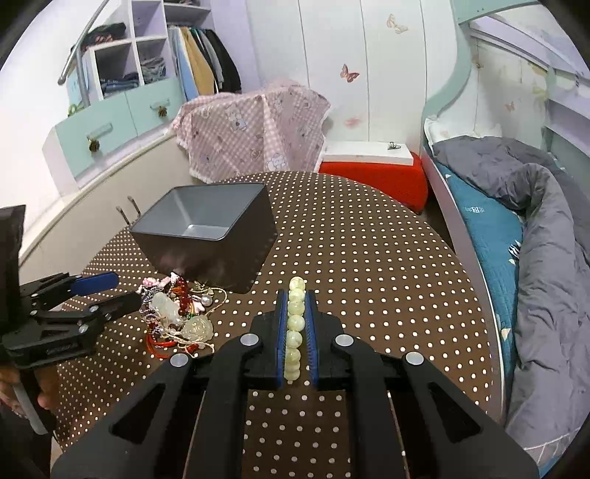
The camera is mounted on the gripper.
- Looking from the camera, how much further away is point <321, 111> than point <406, 299>? (in mm) Digits only.
= 1041
- For this image, determine the depth of point <384, 146>. (in mm) Digits only.
= 1305
- If you measured from the camera, how much farther would point <466, 242> be than point <149, 323>? (in mm) Digits only.
= 448
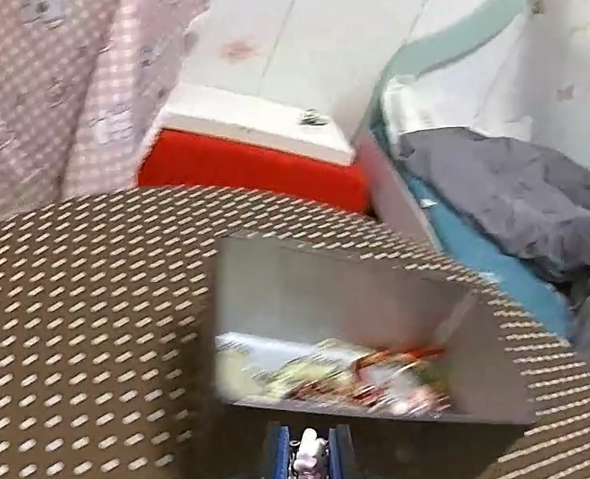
- Looking from the camera, how much further away is point <390, 303> than point <309, 476>? (in mm) Digits only.
= 148
- For this image, determine the depth of point <484, 147>. (in mm) Digits only.
= 1442
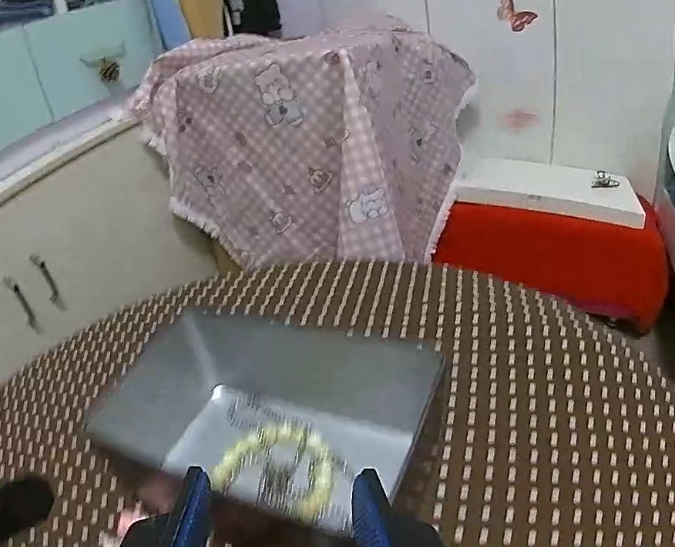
- Looking from the camera, how much further away is point <535, 151> than point <623, 374>? (in mm) Digits only.
= 1182
- For this image, determine the depth of point <144, 265>. (in mm) Digits only.
= 1003
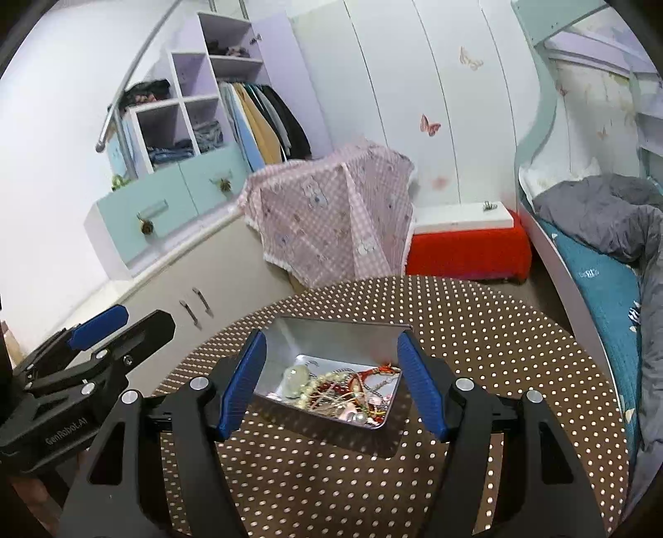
- Looking from the camera, how much further away is point <150, 383> than point <335, 303>? (in mm) Digits only.
= 228
- For this image, determine the depth of point <446, 258>. (in mm) Digits only.
= 1229
